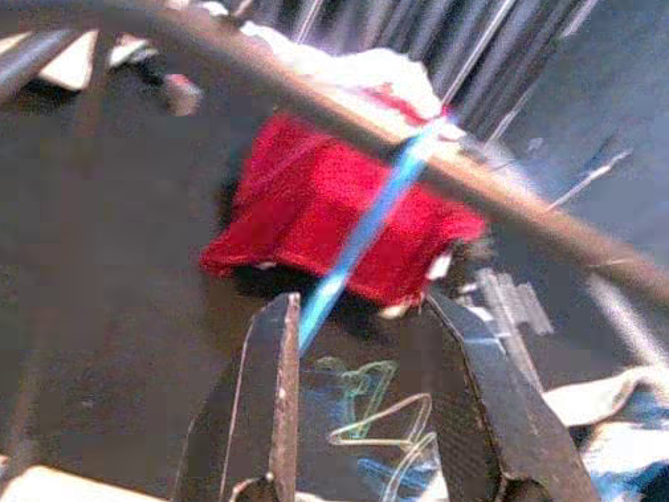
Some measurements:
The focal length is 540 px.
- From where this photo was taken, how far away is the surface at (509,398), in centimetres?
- Depth: 7.9 cm.
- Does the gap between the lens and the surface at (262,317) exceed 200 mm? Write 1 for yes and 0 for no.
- 0
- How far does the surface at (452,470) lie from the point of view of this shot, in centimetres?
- 8.3 cm from the camera.
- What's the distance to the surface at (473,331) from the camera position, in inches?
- Close to 3.7 in.
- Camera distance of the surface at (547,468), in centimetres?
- 7.1 cm, roughly.
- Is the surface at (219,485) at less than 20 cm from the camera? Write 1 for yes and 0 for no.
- 1
